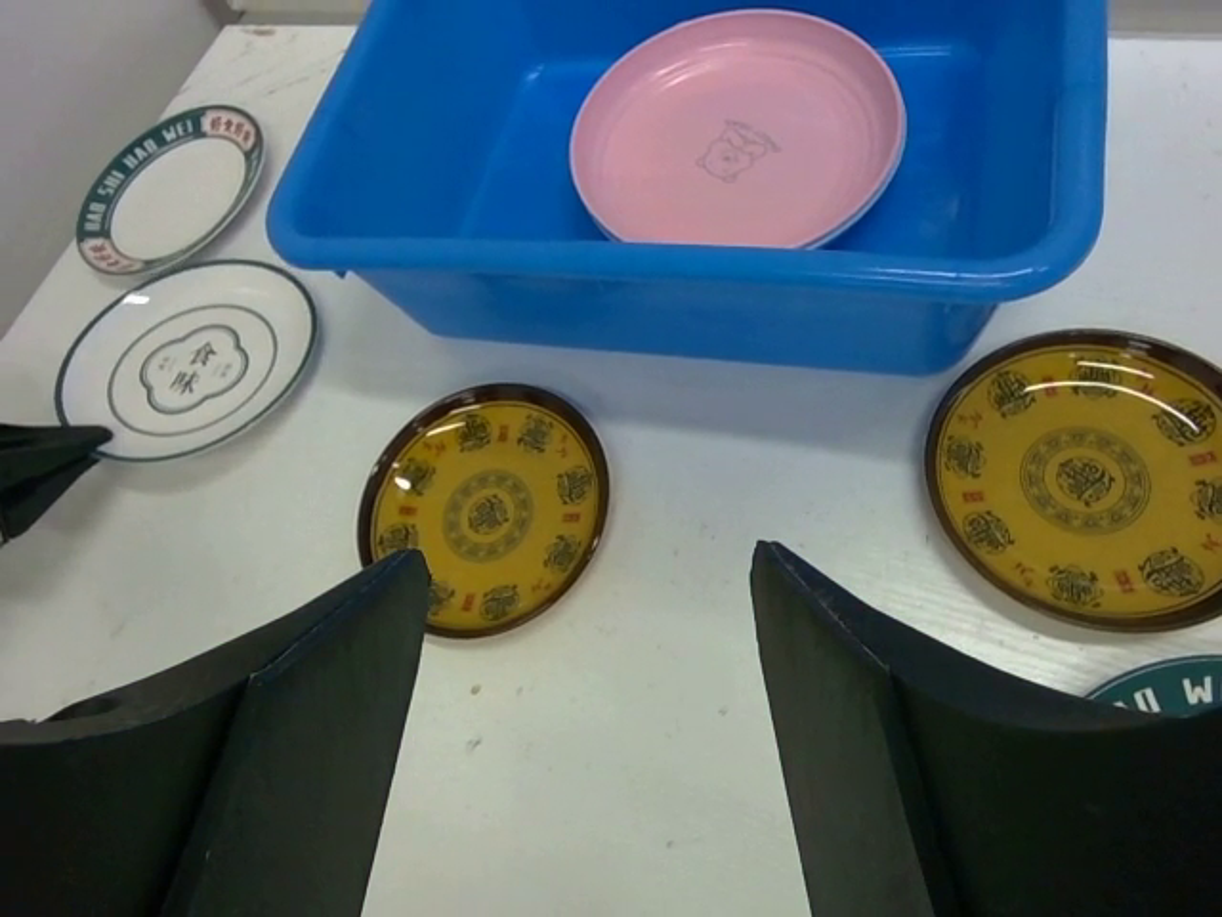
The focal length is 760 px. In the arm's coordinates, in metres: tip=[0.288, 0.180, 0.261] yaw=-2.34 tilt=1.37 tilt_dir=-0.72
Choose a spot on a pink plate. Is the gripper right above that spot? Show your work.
Pink plate: at (745, 128)
Where the gripper would land: (735, 736)
Error right in the picture ≈ 0.043 m
Error up in the picture ≈ 0.354 m
Picture right, in the arm's axes = (cos(yaw), sin(yaw)) = (cos(-2.34), sin(-2.34)) = (-0.696, -0.718)
Picture up, in the arm's axes = (-sin(yaw), cos(yaw)) = (0.718, -0.696)
Move = error right × picture right + error up × picture up = 0.043 × (-0.696, -0.718) + 0.354 × (0.718, -0.696) = (0.224, -0.277) m
New position = tip + move = (0.288, 0.180) + (0.224, -0.277) = (0.512, -0.097) m
Length of the move = √(0.224² + (-0.277)²) = 0.356 m
Lined up (within 0.02 m)? 0.356 ≥ 0.02, so no
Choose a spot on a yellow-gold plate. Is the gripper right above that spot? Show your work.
Yellow-gold plate: at (493, 482)
Where the gripper would land: (735, 736)
Error right in the picture ≈ -0.126 m
Error up in the picture ≈ 0.145 m
Picture right, in the arm's axes = (cos(yaw), sin(yaw)) = (cos(-2.34), sin(-2.34)) = (-0.696, -0.718)
Picture up, in the arm's axes = (-sin(yaw), cos(yaw)) = (0.718, -0.696)
Move = error right × picture right + error up × picture up = -0.126 × (-0.696, -0.718) + 0.145 × (0.718, -0.696) = (0.192, -0.010) m
New position = tip + move = (0.288, 0.180) + (0.192, -0.010) = (0.480, 0.170) m
Length of the move = √(0.192² + (-0.010)²) = 0.192 m
Lined up (within 0.02 m)? 0.192 ≥ 0.02, so no
